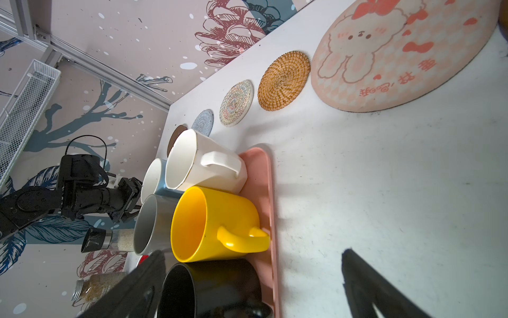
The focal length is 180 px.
### what sideways move puts the gripper in line with the black cup at pixel (214, 288)? I need it in meters.
left by 0.039 m

### what sideways move puts the gripper in line with the yellow cup at pixel (216, 231)? I need it in meters.
left by 0.038 m

### Estimate the distance from the camera to the black cup at pixel (214, 288). I need it in meters.
roughly 0.186 m

### how far do I still have to push forward to be even with the yellow cup at pixel (216, 231)
I need it in meters.
roughly 0.077 m

